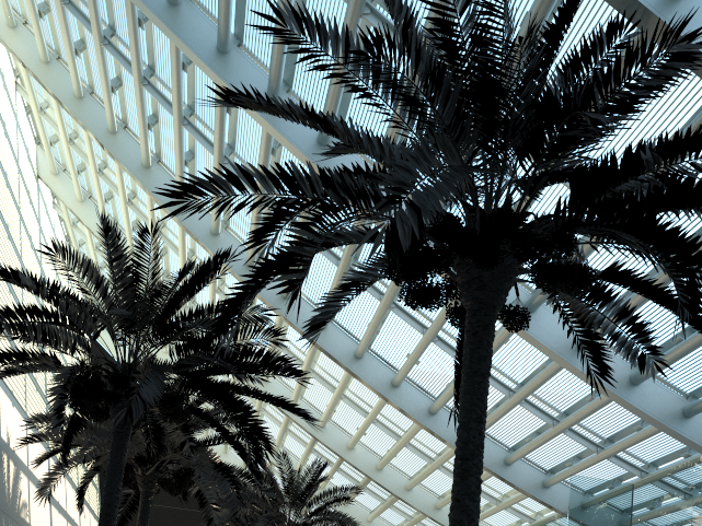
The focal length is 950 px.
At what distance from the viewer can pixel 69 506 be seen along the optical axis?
2602cm

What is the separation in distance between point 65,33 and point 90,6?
2054 millimetres

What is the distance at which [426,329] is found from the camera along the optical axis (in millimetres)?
17174

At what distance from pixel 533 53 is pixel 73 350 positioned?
7.78m

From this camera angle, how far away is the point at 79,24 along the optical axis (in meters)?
19.5

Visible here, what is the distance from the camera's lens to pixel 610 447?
16302 millimetres

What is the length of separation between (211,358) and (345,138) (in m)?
4.93

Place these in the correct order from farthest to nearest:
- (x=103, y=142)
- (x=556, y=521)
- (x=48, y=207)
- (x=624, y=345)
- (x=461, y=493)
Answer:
(x=48, y=207) → (x=103, y=142) → (x=624, y=345) → (x=556, y=521) → (x=461, y=493)

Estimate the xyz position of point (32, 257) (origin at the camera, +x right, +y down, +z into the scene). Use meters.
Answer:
(-7.57, -0.03, 24.10)

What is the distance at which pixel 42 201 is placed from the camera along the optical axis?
2733 cm

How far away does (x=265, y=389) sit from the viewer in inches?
1006

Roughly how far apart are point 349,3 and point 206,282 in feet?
14.2

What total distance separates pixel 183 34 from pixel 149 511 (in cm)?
850

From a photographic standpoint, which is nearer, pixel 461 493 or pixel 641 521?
pixel 641 521

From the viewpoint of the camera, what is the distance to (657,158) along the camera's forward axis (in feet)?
23.8

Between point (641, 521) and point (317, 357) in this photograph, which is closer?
point (641, 521)

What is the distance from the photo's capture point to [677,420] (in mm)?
13853

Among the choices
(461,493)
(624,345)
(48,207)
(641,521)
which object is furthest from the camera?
(48,207)

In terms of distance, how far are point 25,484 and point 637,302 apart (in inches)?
511

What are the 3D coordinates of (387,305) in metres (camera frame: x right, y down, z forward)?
(0.63, 0.75, 17.10)

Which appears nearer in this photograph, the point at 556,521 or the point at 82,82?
the point at 556,521

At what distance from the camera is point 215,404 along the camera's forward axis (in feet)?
42.1

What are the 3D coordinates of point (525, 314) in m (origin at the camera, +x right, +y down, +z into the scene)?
(1.54, 0.44, 8.51)
